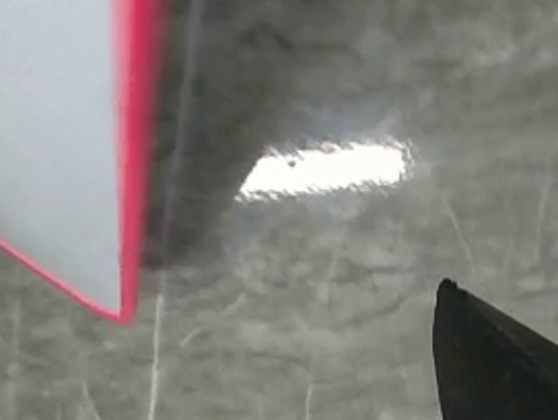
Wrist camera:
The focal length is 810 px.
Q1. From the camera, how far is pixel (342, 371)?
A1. About 0.352 m.

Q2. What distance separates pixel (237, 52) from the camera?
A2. That's 0.311 m.

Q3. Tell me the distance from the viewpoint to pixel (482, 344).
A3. Somewhere near 0.119 m.

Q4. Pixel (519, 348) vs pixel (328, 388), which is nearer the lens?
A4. It's pixel (519, 348).

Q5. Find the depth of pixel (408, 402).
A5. Looks like 0.348 m.

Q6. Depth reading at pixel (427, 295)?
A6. I'd say 0.326 m.

